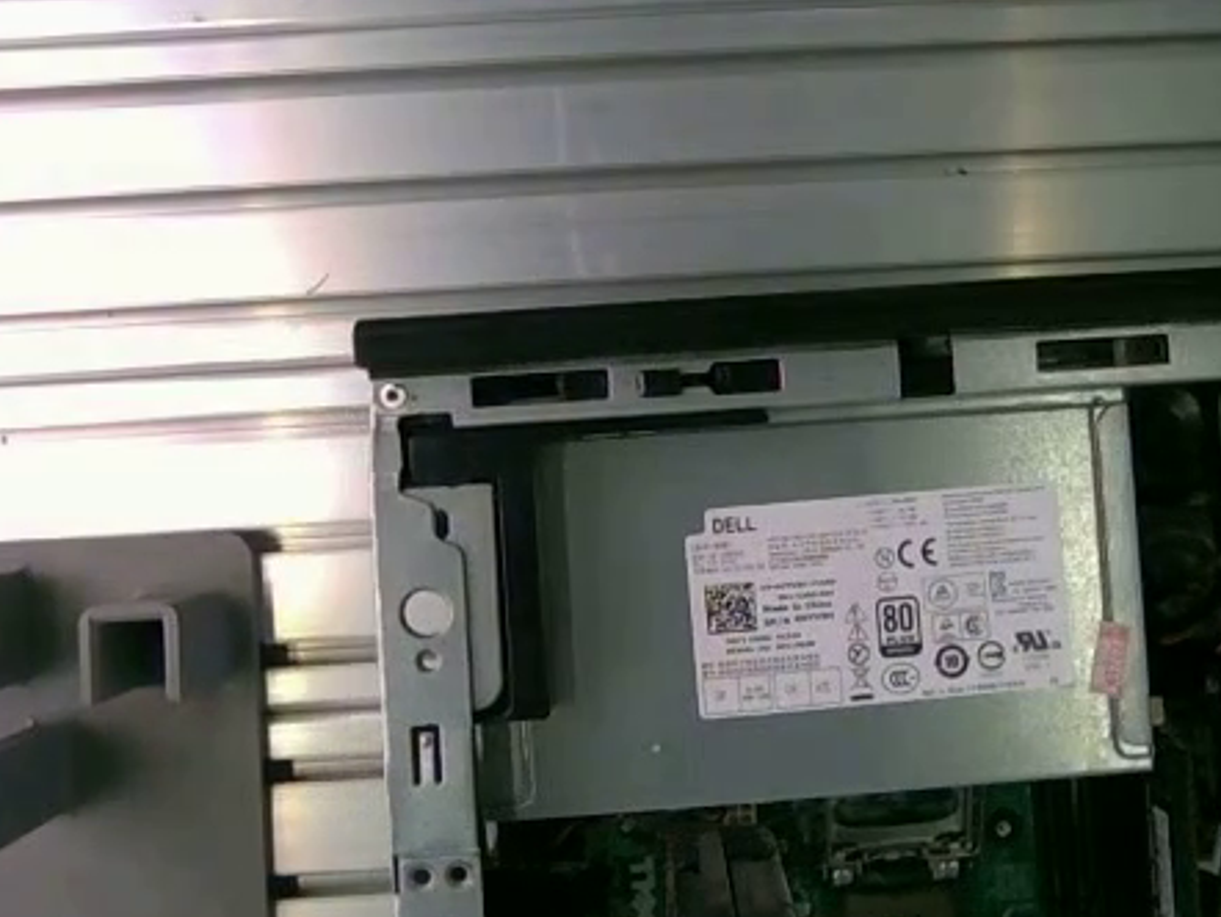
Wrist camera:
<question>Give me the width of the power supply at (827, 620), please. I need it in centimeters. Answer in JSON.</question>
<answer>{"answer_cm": 7.9}</answer>
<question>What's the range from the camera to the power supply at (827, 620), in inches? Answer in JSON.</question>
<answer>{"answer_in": 8.8}</answer>
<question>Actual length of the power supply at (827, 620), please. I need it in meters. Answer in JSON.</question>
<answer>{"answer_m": 0.121}</answer>
